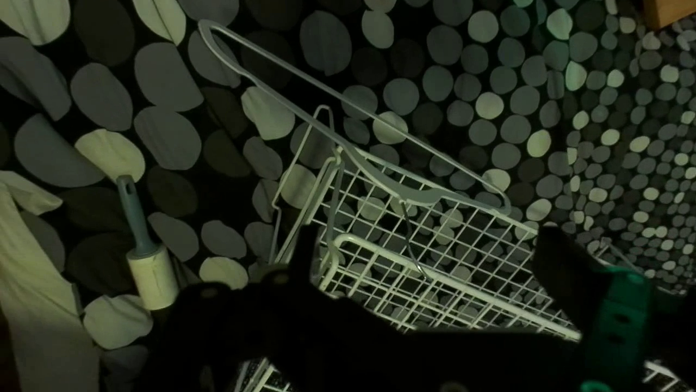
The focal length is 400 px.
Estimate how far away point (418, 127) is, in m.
0.609
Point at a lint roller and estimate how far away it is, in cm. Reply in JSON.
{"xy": [151, 276], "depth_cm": 63.9}
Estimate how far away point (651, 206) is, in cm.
69.0
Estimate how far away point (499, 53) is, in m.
0.568
